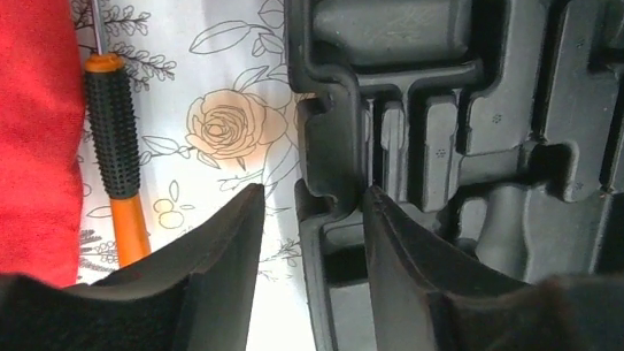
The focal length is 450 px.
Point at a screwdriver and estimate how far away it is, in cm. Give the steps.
Pixel: (106, 77)
Opposite edges: (85, 71), (124, 64)
Size in pixels = sqrt((124 - 85)^2 + (71 - 64)^2) = 40 px
True size ≈ 1.1 cm
Depth = focal length * true size / size in pixels = 450 * 1.1 / 40 = 12.4 cm
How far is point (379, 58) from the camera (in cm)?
13.8
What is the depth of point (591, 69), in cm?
15.1
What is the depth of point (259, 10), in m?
0.14
